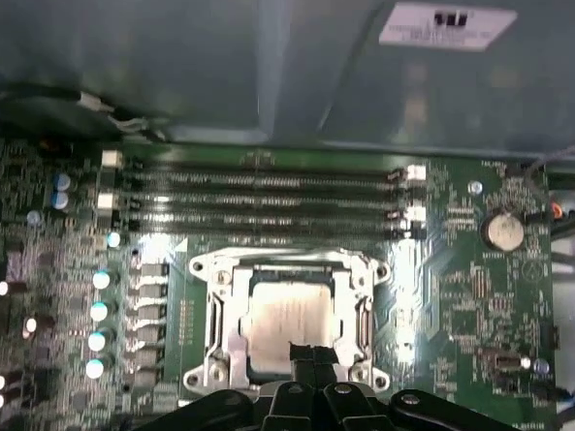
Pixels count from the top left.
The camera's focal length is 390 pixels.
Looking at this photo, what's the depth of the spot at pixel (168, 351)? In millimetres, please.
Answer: Maybe 192 millimetres.
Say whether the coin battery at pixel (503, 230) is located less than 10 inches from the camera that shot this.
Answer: Yes
